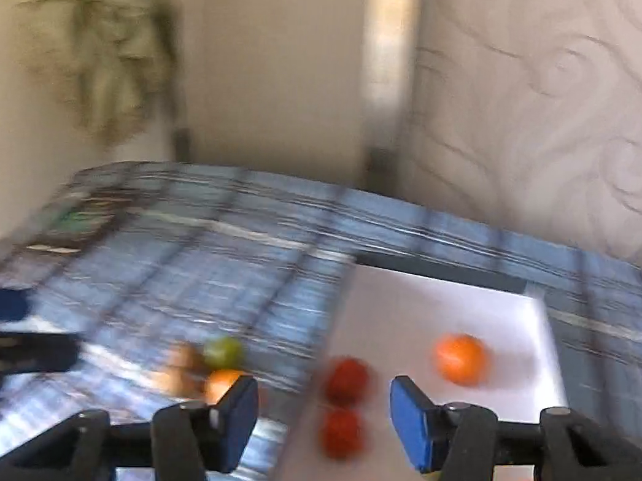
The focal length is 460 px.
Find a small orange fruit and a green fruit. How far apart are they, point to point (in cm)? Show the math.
Small orange fruit: at (461, 358), depth ≈ 30.6 cm
Green fruit: at (223, 353), depth ≈ 31.6 cm
Offset across the image ≈ 16.8 cm
Depth offset = 31.6 - 30.6 = 1.0 cm
Total distance = √(offset across the image² + depth offset²) = √(16.8² + 1.0²) = 16.8 cm
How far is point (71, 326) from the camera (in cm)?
35.4
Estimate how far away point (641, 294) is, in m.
0.41
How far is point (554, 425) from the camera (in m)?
0.08
